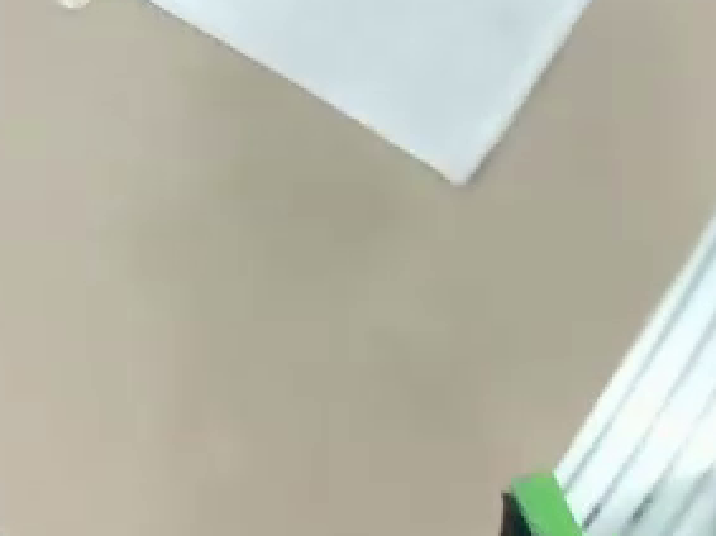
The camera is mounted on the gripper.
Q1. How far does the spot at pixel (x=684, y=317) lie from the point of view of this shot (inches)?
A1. 27.1 in

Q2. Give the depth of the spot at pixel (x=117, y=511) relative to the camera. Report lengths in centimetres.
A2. 63.5 cm

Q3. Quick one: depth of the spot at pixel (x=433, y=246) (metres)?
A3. 0.599 m

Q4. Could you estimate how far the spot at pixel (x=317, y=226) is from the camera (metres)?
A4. 0.617 m

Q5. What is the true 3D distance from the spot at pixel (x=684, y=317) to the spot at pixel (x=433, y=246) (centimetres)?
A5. 23.1 cm

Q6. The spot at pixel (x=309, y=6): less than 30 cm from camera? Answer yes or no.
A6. No

